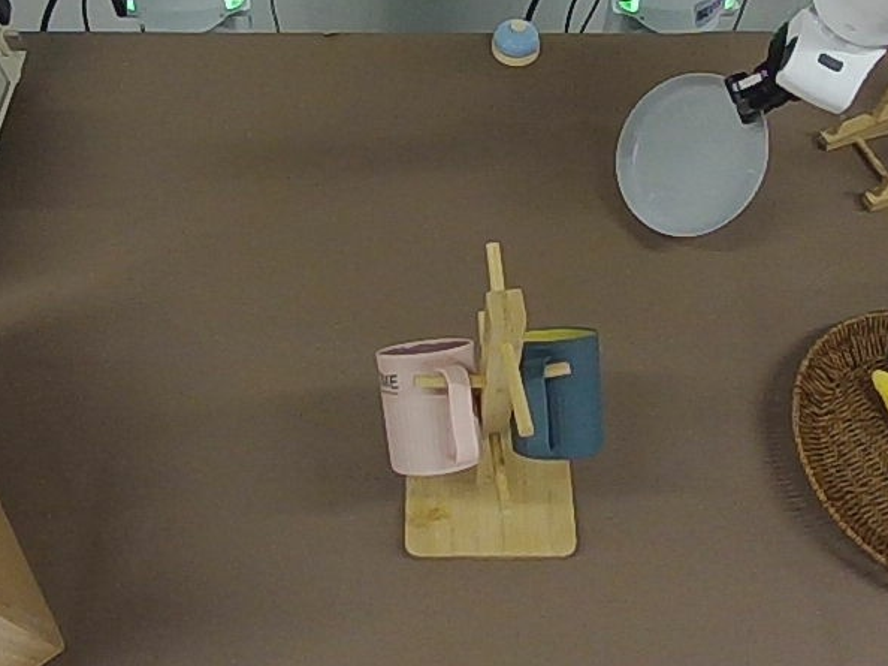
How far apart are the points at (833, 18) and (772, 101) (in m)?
0.164
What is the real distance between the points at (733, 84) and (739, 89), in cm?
0.7
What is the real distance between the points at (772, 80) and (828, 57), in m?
0.101
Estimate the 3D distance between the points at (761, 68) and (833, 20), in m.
0.127
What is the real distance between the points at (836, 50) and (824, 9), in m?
0.038
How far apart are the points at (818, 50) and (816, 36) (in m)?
0.012
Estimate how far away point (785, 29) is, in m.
0.857
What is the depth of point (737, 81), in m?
0.919
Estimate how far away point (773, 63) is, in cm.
87.9
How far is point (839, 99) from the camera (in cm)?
79.4
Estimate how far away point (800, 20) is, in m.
0.805
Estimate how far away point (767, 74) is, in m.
0.893
